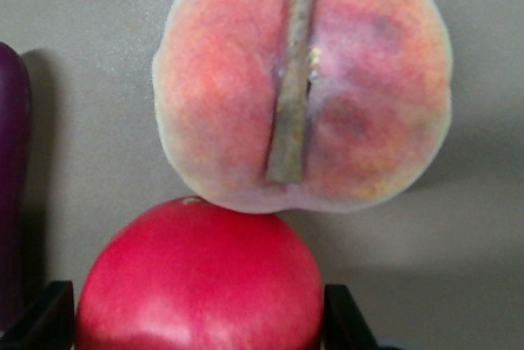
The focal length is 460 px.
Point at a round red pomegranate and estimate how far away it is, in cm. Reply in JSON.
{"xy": [199, 305], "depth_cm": 11.6}
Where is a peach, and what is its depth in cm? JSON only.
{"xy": [377, 104], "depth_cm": 10.1}
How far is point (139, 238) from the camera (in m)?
0.13
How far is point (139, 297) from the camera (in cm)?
12.0
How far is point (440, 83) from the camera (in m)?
0.10
